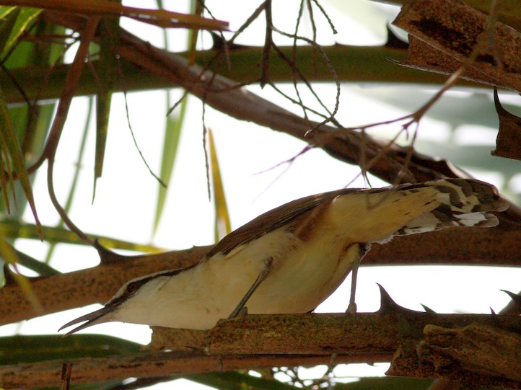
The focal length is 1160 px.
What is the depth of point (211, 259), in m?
0.47
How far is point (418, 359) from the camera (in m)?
0.34
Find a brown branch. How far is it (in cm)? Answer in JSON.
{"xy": [161, 365], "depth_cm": 40.9}
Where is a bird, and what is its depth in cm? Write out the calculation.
Location: (294, 254)
Endpoints: (62, 327), (492, 185)
Span in the image = √((492 − 62)² + (327 − 185)²) = 453 px
Actual span ≈ 18.2 cm
Distance from the camera = focal length × actual span / span in the image = 1160 × 18.2 / 453 = 46.6 cm
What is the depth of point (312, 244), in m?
0.47
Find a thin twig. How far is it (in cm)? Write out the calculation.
Location: (62, 120)
Endpoints: (68, 228), (88, 18)
Span in the image = √((88 − 68)² + (228 − 18)²) = 211 px
Actual span ≈ 7.8 cm
Distance from the camera = focal length × actual span / span in the image = 1160 × 7.8 / 211 = 42.9 cm
